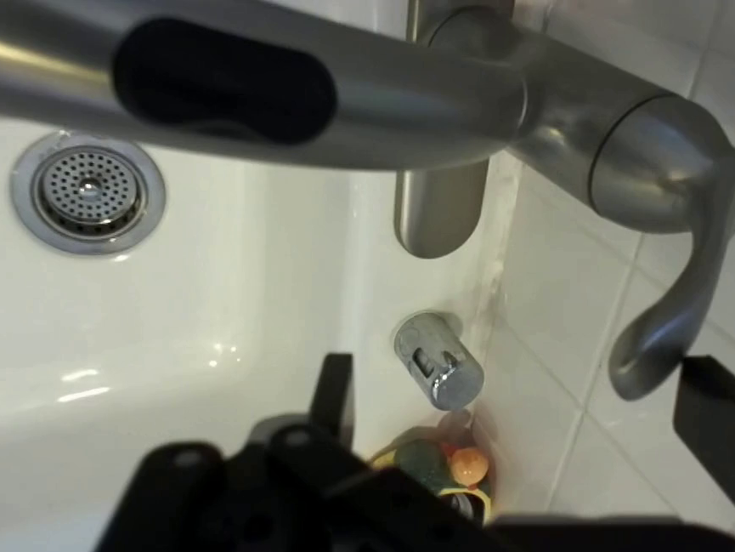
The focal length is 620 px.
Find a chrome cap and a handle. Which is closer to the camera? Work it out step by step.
Chrome cap: at (438, 361), depth ≈ 42.7 cm
Handle: at (685, 289), depth ≈ 17.2 cm
Compare the depths: 17.2 < 42.7
Closer: handle
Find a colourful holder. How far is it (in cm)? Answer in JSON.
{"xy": [443, 468], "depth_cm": 50.6}
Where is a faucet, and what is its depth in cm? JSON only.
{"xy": [434, 110], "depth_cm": 15.3}
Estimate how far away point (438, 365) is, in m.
0.42
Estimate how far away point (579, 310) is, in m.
0.39
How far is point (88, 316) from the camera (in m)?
0.58
